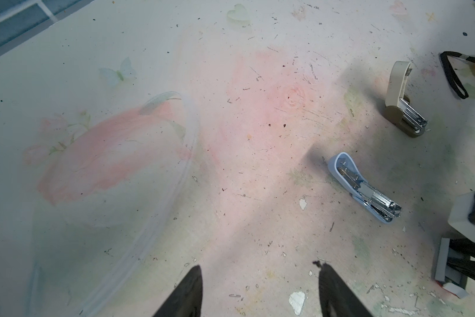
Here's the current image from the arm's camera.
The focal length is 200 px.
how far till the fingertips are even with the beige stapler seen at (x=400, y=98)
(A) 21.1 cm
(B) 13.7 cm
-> (A) 21.1 cm
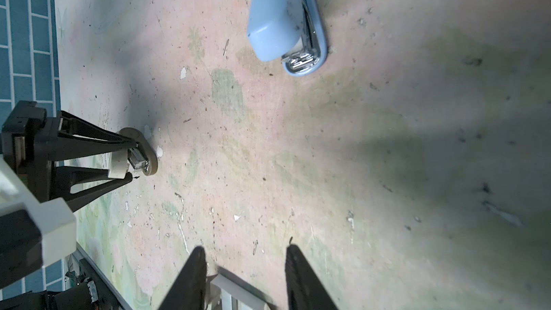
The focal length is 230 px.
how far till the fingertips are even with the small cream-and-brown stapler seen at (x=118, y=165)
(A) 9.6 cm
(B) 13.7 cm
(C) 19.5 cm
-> (B) 13.7 cm
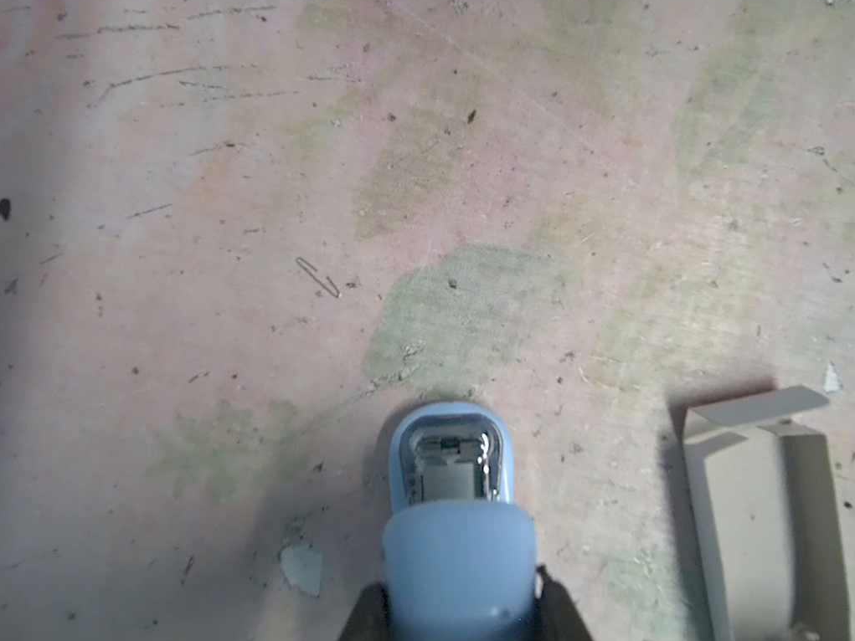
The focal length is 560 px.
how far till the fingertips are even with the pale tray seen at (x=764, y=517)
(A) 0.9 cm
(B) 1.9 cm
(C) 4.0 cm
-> (C) 4.0 cm
